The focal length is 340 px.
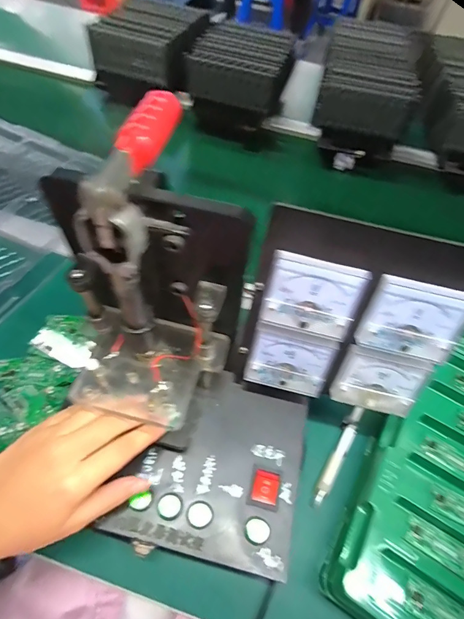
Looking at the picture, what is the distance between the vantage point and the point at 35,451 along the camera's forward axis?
23.8cm

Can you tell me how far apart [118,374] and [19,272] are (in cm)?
27.3

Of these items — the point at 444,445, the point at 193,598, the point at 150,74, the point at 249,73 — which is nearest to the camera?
the point at 193,598

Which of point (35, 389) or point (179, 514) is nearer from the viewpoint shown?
point (179, 514)

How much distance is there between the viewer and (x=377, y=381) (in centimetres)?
28.3

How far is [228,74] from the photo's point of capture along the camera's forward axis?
24.06 inches

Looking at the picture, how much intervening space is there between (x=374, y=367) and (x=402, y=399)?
0.040m

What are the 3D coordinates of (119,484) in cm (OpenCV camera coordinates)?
(-8.2, 12.8, 25.1)

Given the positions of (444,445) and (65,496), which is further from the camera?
(444,445)

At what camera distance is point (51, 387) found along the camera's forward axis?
35.2cm

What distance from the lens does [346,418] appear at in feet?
1.189

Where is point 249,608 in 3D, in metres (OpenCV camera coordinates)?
(0.015, 0.243, 0.276)

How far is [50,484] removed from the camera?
0.735 ft

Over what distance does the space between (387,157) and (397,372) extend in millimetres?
510

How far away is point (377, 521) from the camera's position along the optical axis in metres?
0.273

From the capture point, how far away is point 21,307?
0.426m

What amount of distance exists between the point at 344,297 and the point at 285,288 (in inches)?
1.69

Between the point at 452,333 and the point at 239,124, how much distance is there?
1.914 ft

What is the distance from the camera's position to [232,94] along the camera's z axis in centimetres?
63.9

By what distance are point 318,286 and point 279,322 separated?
0.133 feet

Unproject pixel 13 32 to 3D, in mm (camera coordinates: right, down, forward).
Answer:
(-650, -824, 1050)

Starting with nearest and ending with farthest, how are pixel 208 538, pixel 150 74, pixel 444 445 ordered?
pixel 208 538 → pixel 444 445 → pixel 150 74
